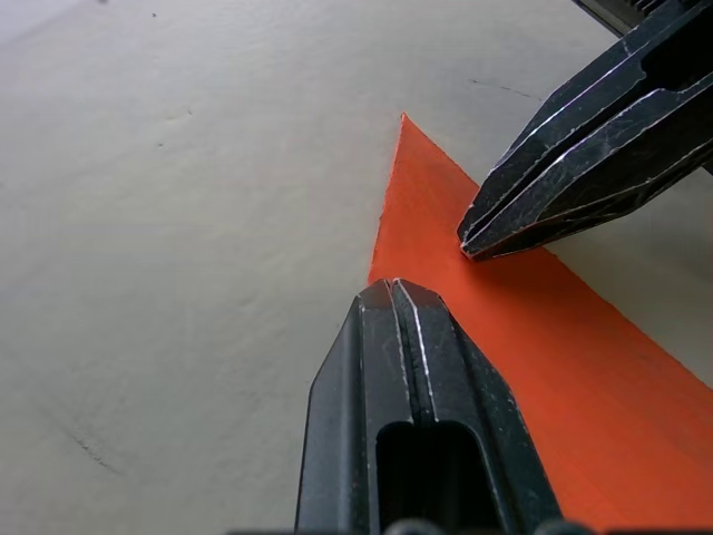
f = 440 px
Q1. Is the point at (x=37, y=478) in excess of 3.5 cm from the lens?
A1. yes

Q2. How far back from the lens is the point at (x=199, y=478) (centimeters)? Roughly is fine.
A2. About 8 cm.

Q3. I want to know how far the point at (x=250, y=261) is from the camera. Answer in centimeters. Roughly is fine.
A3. 11 cm from the camera.

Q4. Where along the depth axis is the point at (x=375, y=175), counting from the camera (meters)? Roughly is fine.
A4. It's 0.13 m away.

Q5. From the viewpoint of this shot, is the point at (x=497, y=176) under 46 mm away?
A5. no

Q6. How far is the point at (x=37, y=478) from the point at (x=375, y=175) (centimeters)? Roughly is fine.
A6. My estimate is 10 cm.

